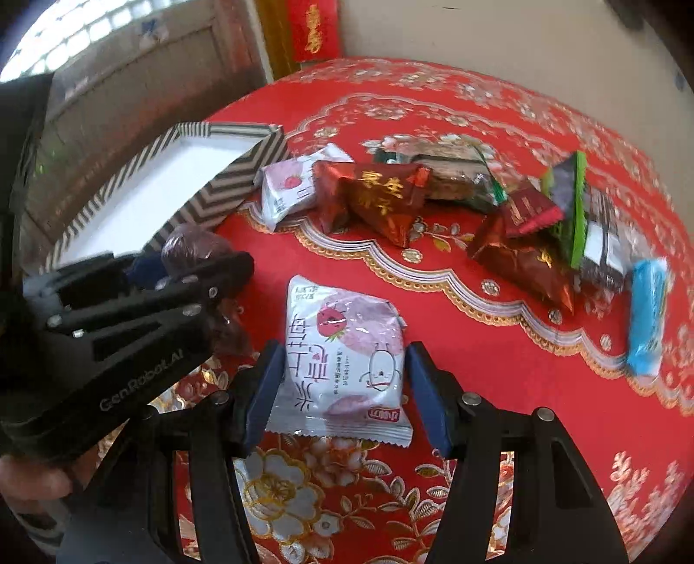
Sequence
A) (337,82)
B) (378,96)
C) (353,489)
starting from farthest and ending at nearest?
(337,82) → (378,96) → (353,489)

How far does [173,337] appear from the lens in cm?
6.4

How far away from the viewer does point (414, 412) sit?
0.364ft

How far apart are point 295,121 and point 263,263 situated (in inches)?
8.56

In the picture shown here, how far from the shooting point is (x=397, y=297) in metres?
0.144

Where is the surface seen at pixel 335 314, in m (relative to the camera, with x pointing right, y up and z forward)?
(-0.004, -0.014, 0.119)

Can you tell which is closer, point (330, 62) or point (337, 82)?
point (337, 82)

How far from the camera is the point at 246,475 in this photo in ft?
0.330

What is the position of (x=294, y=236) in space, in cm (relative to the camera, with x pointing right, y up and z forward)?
(-3.3, 3.2, 17.5)

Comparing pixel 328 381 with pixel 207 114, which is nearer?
pixel 328 381

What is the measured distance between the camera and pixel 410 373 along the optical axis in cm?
10.8

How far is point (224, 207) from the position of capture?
185mm

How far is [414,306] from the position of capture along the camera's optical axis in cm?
14.0

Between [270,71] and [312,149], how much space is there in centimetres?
62.0

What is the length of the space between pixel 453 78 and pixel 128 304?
559 mm

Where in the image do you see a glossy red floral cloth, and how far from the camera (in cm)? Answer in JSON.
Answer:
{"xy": [499, 369], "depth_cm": 11.5}

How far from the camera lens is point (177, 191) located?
0.229 metres

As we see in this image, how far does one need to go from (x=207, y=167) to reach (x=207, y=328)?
0.242 m

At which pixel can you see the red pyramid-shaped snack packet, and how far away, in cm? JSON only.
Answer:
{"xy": [382, 198], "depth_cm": 14.4}
